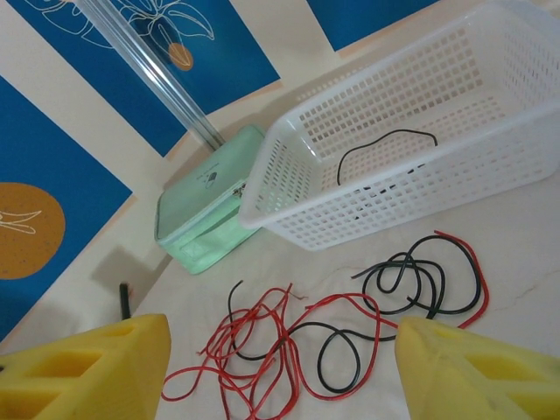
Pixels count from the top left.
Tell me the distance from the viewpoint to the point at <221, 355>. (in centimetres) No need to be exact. 41 cm.
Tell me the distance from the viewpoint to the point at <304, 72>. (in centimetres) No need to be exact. 62 cm.
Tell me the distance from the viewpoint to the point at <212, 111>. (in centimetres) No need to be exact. 80 cm.
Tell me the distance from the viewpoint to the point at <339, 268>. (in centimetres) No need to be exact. 40 cm.
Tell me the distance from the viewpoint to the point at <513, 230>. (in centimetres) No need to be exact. 31 cm.
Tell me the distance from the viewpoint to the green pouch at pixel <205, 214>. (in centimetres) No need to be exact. 52 cm.
